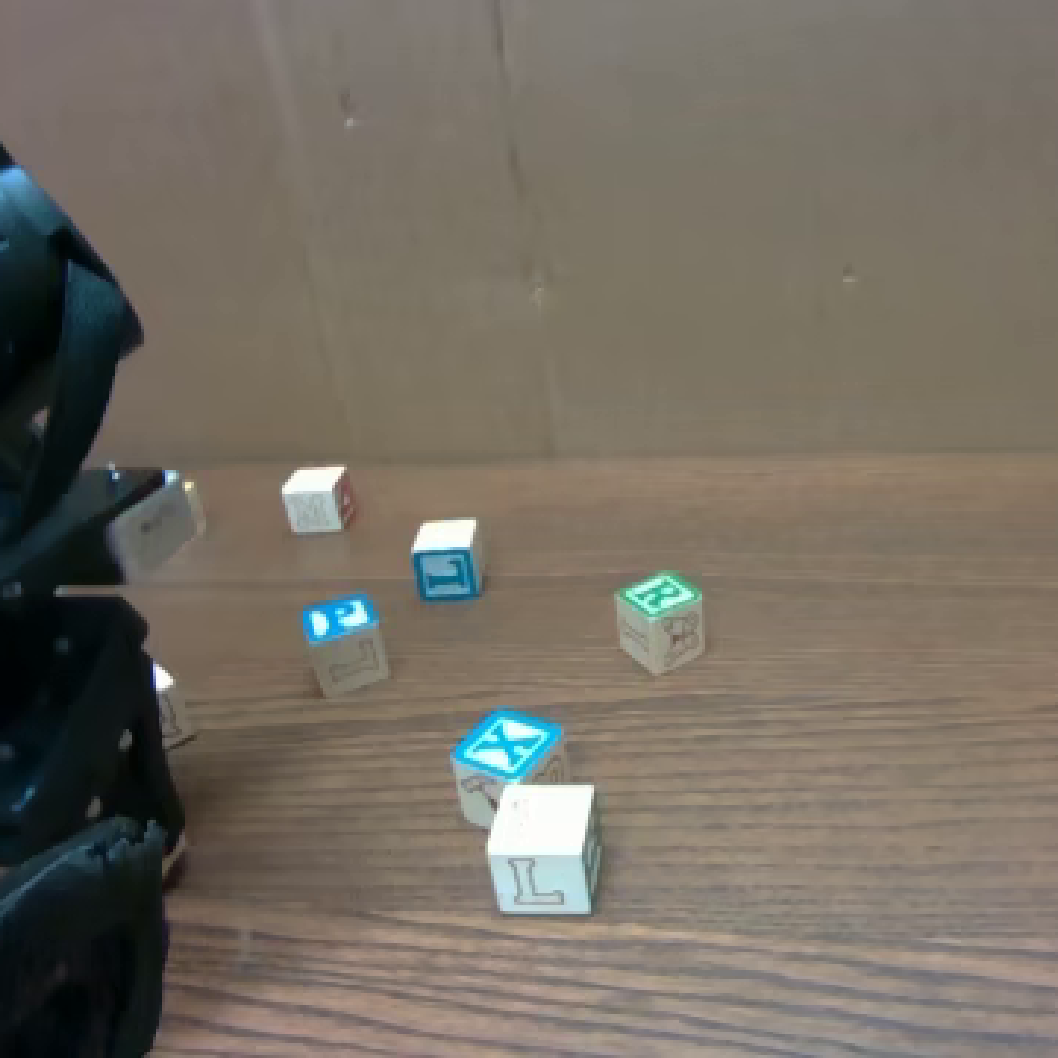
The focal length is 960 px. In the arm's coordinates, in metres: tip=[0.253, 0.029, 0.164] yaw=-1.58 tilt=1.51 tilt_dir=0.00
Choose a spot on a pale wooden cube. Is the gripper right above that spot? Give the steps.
Pale wooden cube: pixel (545, 836)
Going straight down, the gripper lands: below the image
Error right in the image ≈ -0.050 m
Error up in the image ≈ 0.150 m
Image right, in the arm's axes = (cos(yaw), sin(yaw)) = (cos(-1.58), sin(-1.58)) = (-0.009, -1.000)
Image up, in the arm's axes = (-sin(yaw), cos(yaw)) = (1.000, -0.009)
Move = error right × image right + error up × image up = -0.050 × (-0.009, -1.000) + 0.150 × (1.000, -0.009) = (0.150, 0.049) m
Target = tip + move = (0.253, 0.029) + (0.150, 0.049) = (0.403, 0.078) m
Length of the move = √(0.150² + 0.049²) = 0.158 m
Lined up (within 0.02 m)? 0.158 ≥ 0.02, so no
